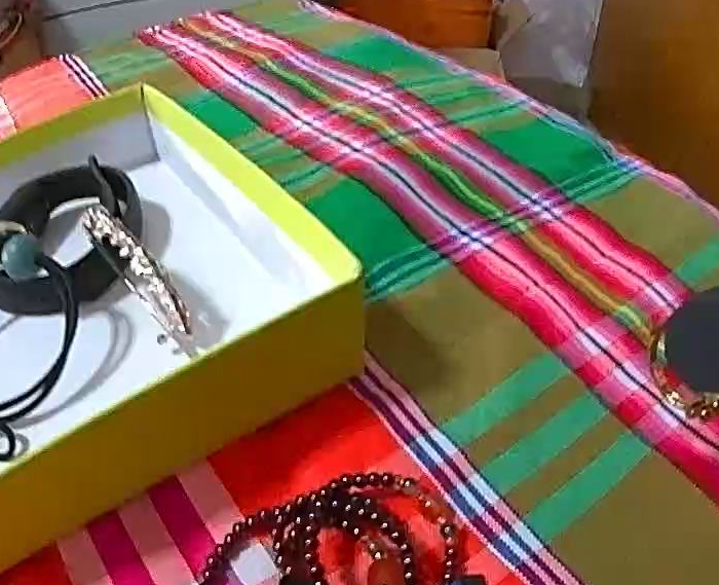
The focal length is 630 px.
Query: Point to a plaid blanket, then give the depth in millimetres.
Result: column 594, row 528, 133 millimeters
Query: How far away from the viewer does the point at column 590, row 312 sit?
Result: About 187 millimeters
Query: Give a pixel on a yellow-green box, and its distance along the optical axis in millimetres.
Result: column 142, row 426, 123 millimeters
